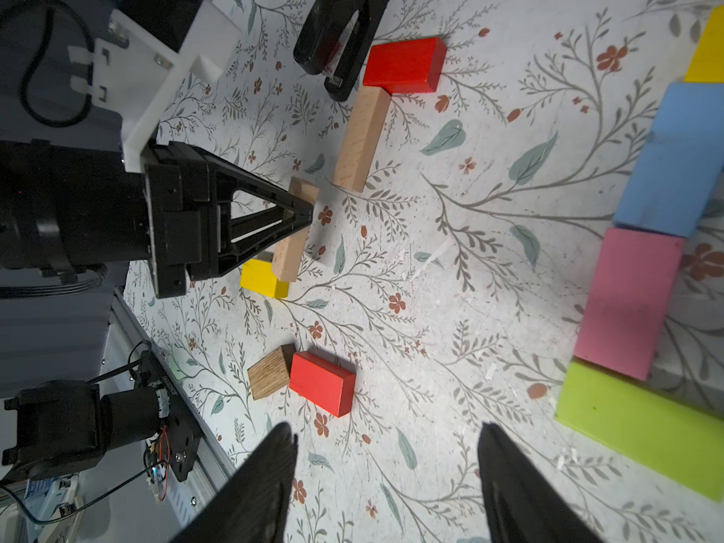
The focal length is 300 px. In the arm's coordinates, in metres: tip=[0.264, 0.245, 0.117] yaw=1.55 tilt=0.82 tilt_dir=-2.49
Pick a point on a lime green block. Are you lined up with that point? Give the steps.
Lime green block: at (645, 433)
Going straight down, the gripper lands at: (490, 379)
Gap right in the image: about 0.071 m
Gap up in the image: about -0.012 m
Image right, in the arm's axes = (cos(yaw), sin(yaw)) = (cos(1.55), sin(1.55)) = (0.021, 1.000)
Image up, in the arm's axes = (-sin(yaw), cos(yaw)) = (-1.000, 0.021)
Move = gap right * image right + gap up * image up = 0.071 * (0.021, 1.000) + (-0.012) * (-1.000, 0.021) = (0.013, 0.071) m
Target = tip + move = (0.264, 0.245) + (0.013, 0.071) = (0.277, 0.316) m
Distance to move = sqrt(0.013^2 + 0.071^2) = 0.072 m
Lined up (within 0.02 m)? 0.072 >= 0.02, so no
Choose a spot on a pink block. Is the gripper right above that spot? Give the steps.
Pink block: at (631, 302)
Going straight down, the gripper lands at: (490, 379)
Gap right in the image: about 0.070 m
Gap up in the image: about 0.041 m
Image right, in the arm's axes = (cos(yaw), sin(yaw)) = (cos(1.55), sin(1.55)) = (0.021, 1.000)
Image up, in the arm's axes = (-sin(yaw), cos(yaw)) = (-1.000, 0.021)
Move = gap right * image right + gap up * image up = 0.070 * (0.021, 1.000) + 0.041 * (-1.000, 0.021) = (-0.040, 0.071) m
Target = tip + move = (0.264, 0.245) + (-0.040, 0.071) = (0.224, 0.316) m
Distance to move = sqrt((-0.040)^2 + 0.071^2) = 0.081 m
Lined up (within 0.02 m)? 0.081 >= 0.02, so no
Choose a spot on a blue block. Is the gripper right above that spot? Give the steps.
Blue block: at (681, 159)
Going straight down, the gripper lands at: (490, 379)
Gap right in the image: about 0.092 m
Gap up in the image: about 0.099 m
Image right, in the arm's axes = (cos(yaw), sin(yaw)) = (cos(1.55), sin(1.55)) = (0.021, 1.000)
Image up, in the arm's axes = (-sin(yaw), cos(yaw)) = (-1.000, 0.021)
Move = gap right * image right + gap up * image up = 0.092 * (0.021, 1.000) + 0.099 * (-1.000, 0.021) = (-0.097, 0.094) m
Target = tip + move = (0.264, 0.245) + (-0.097, 0.094) = (0.167, 0.339) m
Distance to move = sqrt((-0.097)^2 + 0.094^2) = 0.135 m
Lined up (within 0.02 m)? 0.135 >= 0.02, so no
